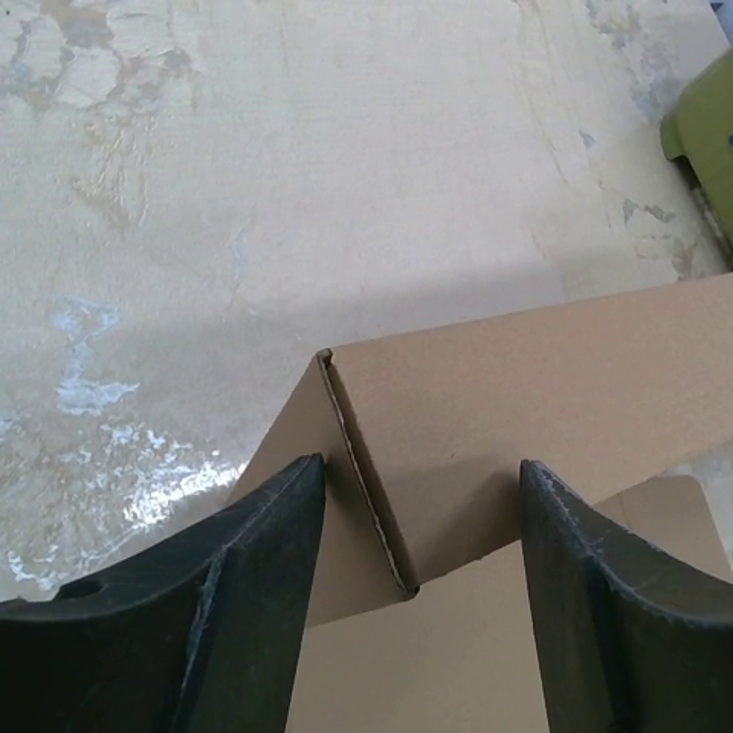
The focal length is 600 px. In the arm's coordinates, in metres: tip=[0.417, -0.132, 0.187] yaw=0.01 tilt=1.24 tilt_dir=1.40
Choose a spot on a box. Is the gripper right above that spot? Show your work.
Box: pixel (614, 388)
Where the gripper would land: (419, 469)
Gap right in the image ≈ 0.063 m
Gap up in the image ≈ 0.029 m
Image right, in the arm's axes = (cos(yaw), sin(yaw)) = (cos(0.01), sin(0.01)) = (1.000, 0.010)
Image up, in the arm's axes = (-sin(yaw), cos(yaw)) = (-0.010, 1.000)
Move = gap right * image right + gap up * image up = 0.063 * (1.000, 0.010) + 0.029 * (-0.010, 1.000) = (0.063, 0.030) m
New position = tip + move = (0.417, -0.132) + (0.063, 0.030) = (0.480, -0.102) m
Distance to move = sqrt(0.063^2 + 0.030^2) = 0.070 m
Lined up (within 0.02 m)? 0.070 >= 0.02, so no
